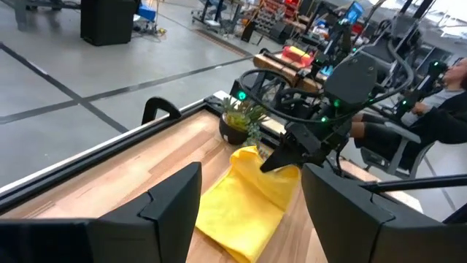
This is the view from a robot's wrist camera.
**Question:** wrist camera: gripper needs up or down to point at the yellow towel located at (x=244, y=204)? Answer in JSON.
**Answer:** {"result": "down"}

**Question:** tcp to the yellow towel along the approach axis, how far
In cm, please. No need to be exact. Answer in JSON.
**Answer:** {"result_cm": 30}

